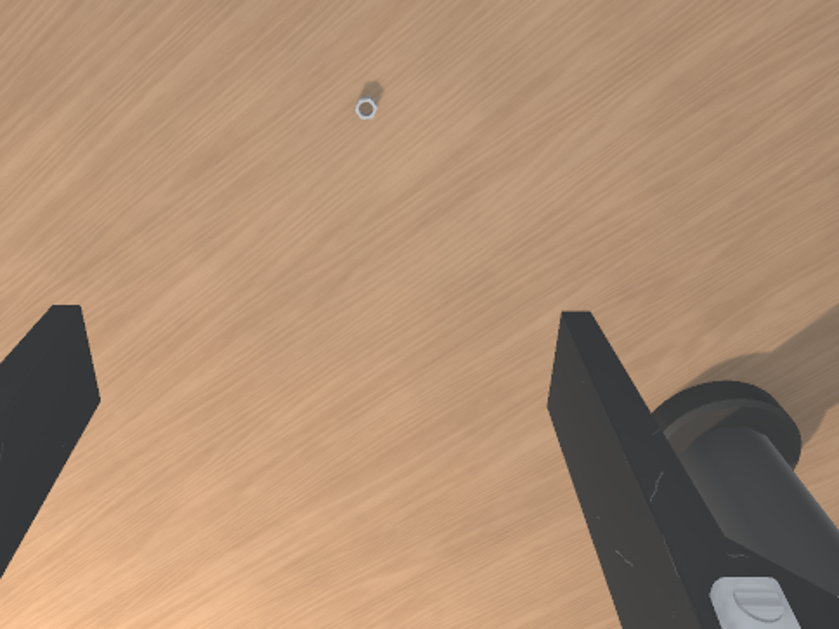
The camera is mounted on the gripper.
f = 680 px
What's the distance between the gripper's fingertips and the nut at (368, 115), in inches? Digits only.
8.5
